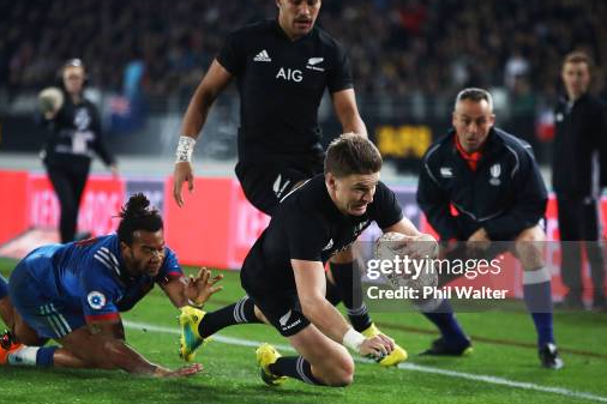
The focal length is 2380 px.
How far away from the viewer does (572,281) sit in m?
22.7

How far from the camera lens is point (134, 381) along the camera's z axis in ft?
44.7

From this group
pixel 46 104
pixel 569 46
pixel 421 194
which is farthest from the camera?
pixel 569 46

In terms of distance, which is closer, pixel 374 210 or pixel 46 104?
pixel 374 210

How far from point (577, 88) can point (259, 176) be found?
7.60 m

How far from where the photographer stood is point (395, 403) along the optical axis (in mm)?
13085

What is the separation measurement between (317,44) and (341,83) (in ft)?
1.05

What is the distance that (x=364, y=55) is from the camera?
50346 millimetres

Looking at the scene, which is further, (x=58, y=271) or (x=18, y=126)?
(x=18, y=126)

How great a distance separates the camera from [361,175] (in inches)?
448

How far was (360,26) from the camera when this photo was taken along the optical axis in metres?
52.3

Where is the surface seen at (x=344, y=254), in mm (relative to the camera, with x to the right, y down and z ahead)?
(266, 340, 15355)

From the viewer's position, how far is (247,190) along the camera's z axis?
15201 millimetres

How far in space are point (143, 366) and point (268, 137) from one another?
6.34 feet

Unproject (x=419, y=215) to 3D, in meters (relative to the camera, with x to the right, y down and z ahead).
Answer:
(1.21, 0.14, 25.01)

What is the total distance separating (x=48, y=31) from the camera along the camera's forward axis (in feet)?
209

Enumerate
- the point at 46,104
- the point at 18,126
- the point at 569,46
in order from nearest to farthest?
the point at 46,104 → the point at 569,46 → the point at 18,126

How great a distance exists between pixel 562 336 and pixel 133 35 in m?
41.1

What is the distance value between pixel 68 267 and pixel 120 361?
36.5 inches

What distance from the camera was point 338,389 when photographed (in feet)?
45.4

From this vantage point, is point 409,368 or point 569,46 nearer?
point 409,368

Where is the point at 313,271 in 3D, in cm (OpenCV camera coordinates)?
(5, 34, 1157)

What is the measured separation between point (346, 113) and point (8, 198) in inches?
696
